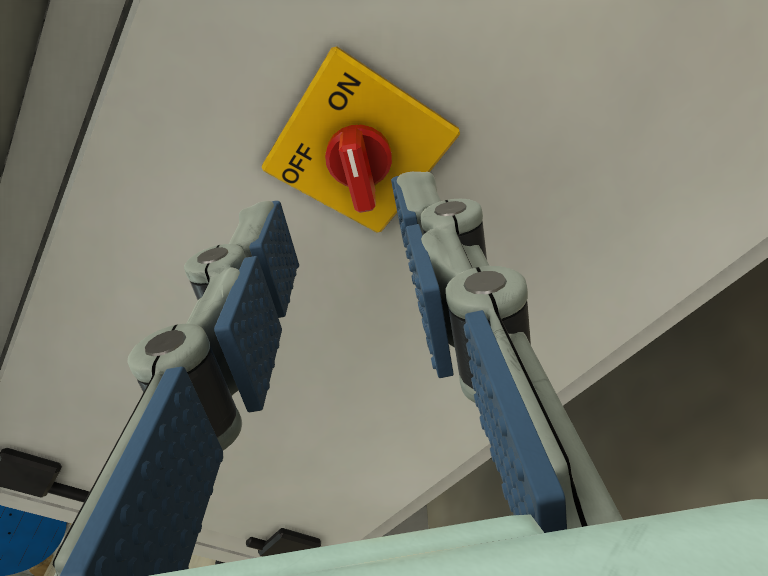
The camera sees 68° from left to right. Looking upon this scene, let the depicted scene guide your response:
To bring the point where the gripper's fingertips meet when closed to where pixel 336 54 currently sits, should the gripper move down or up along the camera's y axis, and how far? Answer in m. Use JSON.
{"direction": "up", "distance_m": 0.091}

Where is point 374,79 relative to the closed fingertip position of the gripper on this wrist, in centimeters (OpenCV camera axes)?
(0.8, -8.2, 8.7)

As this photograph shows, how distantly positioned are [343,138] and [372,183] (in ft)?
0.09

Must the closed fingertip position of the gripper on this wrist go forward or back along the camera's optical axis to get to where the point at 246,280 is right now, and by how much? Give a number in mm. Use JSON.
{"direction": "back", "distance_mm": 33}

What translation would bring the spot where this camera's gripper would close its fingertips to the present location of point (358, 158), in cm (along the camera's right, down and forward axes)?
(0.1, -4.6, 8.1)

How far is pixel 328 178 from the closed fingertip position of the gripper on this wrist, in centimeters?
12.8

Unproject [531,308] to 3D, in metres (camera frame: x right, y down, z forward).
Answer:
(0.092, 0.013, 0.357)

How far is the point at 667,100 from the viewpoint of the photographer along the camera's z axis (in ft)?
0.89

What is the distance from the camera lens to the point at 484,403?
98 millimetres

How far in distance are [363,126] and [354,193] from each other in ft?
0.11

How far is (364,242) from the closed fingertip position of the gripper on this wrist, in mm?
153

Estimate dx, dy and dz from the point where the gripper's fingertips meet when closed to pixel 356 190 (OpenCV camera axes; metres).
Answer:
(0.000, -0.033, 0.092)

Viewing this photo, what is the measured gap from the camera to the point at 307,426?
1.422ft

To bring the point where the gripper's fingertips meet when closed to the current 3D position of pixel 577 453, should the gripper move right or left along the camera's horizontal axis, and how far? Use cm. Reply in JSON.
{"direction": "right", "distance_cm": 4.0}

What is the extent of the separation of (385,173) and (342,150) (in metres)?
0.04

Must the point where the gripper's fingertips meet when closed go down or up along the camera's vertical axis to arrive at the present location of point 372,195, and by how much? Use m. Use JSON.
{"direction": "up", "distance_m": 0.032}

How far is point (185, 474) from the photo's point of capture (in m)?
0.10

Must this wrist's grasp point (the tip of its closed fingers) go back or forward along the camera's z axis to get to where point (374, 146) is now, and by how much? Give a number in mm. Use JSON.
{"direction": "forward", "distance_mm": 98}

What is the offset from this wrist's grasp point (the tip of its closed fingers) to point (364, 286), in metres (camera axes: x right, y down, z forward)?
(0.001, 0.010, 0.174)

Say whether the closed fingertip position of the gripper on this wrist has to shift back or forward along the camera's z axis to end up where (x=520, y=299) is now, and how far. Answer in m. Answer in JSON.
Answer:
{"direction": "back", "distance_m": 0.062}
